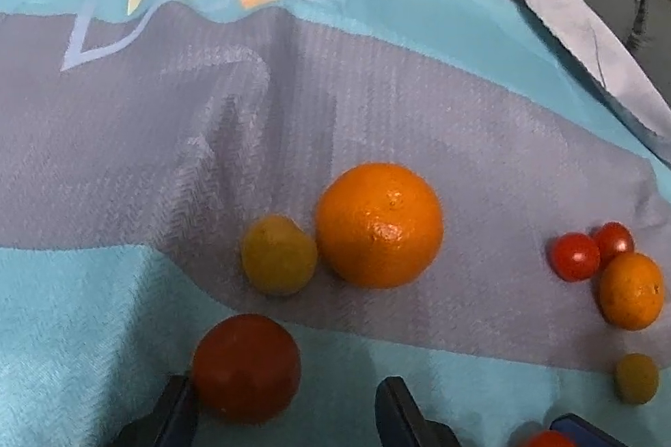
Which lies at the greater depth: the dark red tomato or the yellow-green fruit? Answer in a sentence.

The yellow-green fruit is more distant.

Find the true width of the yellow-green fruit. Answer in a sentence.

It's about 0.027 metres across.

